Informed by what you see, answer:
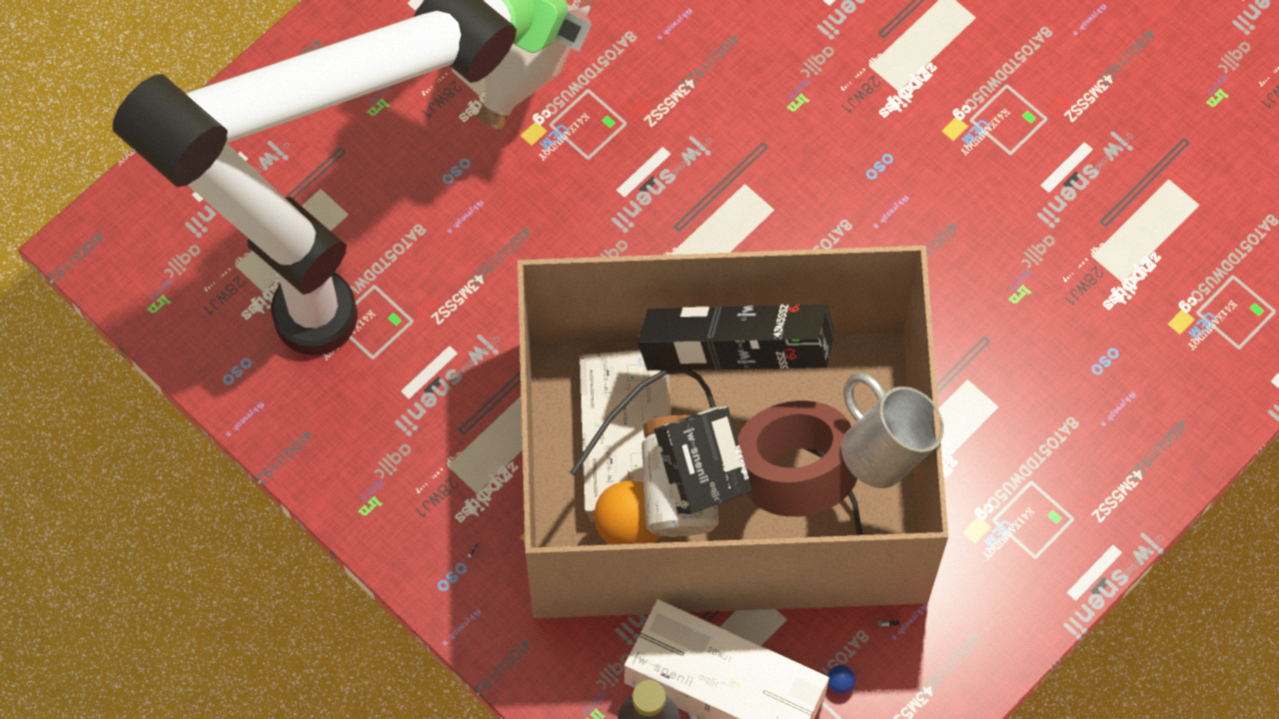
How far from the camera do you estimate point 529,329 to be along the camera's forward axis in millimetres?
3145

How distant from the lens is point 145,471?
3.98 m

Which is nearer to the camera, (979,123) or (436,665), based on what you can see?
(979,123)

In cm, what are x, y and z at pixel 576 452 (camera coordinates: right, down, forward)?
(-6.5, 9.6, 314.5)

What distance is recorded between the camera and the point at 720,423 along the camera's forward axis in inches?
116.07

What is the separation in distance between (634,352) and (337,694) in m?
0.94

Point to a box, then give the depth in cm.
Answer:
(719, 670), 299.4 cm

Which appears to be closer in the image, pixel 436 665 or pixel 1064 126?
pixel 1064 126

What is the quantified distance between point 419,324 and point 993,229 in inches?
24.25

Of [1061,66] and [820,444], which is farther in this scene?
[1061,66]

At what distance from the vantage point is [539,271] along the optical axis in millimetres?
3002

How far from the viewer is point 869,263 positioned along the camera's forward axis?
3016 mm

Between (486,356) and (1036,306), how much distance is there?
22.83 inches

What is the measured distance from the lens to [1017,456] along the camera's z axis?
314.7 centimetres

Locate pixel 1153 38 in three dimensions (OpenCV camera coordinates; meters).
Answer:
(0.559, -0.349, 3.320)

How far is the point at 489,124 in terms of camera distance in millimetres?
3145

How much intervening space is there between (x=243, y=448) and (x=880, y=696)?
0.70m

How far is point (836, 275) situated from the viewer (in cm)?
304.2
